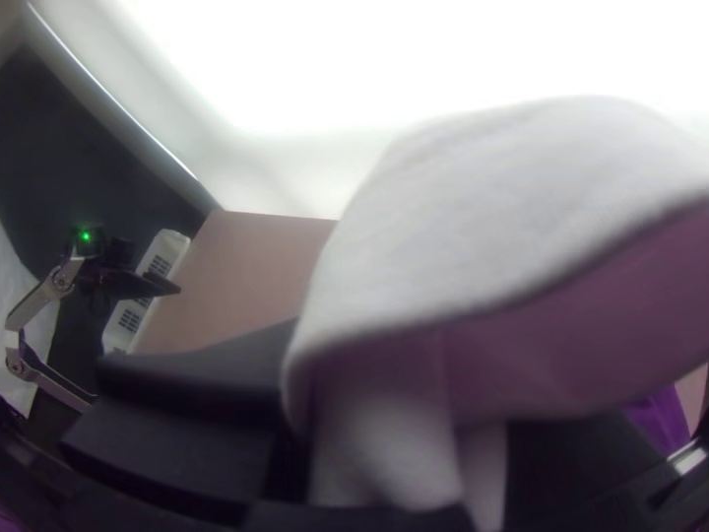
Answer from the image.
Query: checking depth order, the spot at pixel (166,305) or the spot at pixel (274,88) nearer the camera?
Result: spot at pixel (274,88)
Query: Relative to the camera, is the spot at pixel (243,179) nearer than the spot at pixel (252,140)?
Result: no
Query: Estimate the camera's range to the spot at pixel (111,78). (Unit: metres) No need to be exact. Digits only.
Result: 0.82
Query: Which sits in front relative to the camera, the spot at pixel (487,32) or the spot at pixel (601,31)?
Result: spot at pixel (601,31)
